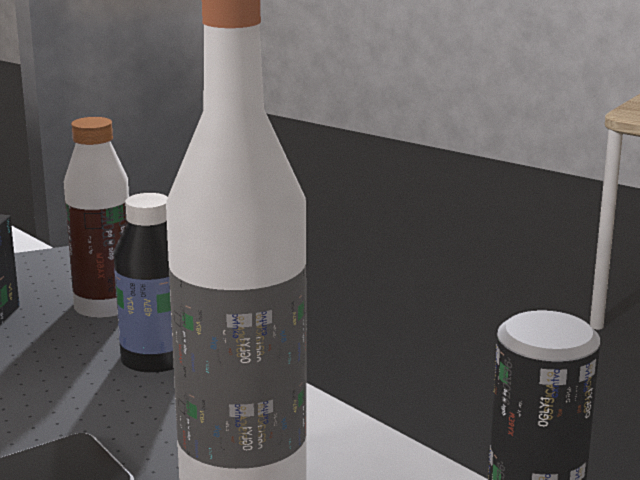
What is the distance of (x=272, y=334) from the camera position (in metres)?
0.654

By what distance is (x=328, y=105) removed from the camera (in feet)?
12.714

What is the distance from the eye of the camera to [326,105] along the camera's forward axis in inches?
152.74

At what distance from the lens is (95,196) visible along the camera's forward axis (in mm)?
913

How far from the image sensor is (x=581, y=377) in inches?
24.31

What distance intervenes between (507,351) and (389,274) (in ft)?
7.147

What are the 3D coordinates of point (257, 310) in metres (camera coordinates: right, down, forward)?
(-0.033, 0.038, 0.644)

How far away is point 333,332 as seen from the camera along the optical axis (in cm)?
252.2

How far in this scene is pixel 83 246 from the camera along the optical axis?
0.929m

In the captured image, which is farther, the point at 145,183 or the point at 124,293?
the point at 145,183

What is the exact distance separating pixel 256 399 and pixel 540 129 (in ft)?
9.563

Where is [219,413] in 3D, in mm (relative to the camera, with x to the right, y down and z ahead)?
(-55, 96, 667)

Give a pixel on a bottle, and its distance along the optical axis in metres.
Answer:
(94, 215), 0.918 metres

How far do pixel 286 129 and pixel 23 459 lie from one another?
315.6 centimetres

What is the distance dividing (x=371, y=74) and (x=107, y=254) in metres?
2.878

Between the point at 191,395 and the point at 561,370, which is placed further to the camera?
the point at 191,395

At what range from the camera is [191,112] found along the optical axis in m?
2.817

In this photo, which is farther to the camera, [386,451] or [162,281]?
[162,281]
